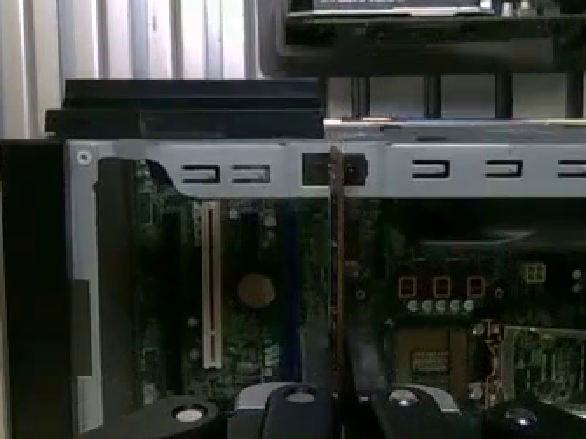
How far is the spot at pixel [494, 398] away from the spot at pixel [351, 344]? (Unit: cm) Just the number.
25.0
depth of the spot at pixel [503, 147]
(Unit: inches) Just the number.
8.1
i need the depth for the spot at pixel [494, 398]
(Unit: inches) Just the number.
15.0
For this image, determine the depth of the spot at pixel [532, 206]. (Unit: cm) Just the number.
22.5
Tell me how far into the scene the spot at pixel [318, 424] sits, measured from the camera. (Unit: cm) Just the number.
10.9
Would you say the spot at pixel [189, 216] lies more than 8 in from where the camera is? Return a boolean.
True
